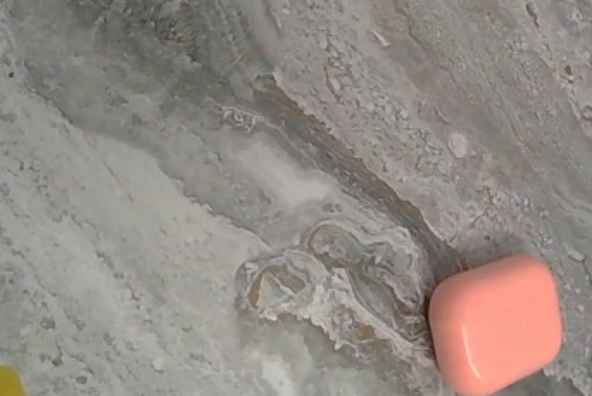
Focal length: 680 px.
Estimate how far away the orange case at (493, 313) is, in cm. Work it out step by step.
True size ≈ 4.4 cm
Edge pixels: (478, 266), (516, 381)
Size in the image = sqrt((516 - 478)^2 + (381 - 266)^2) = 121 px
Distance = focal length * true size / size in the image = 680 * 4.4 / 121 = 24.7 cm
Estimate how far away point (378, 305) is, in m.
0.240
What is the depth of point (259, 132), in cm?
22.1
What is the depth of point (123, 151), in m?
0.195
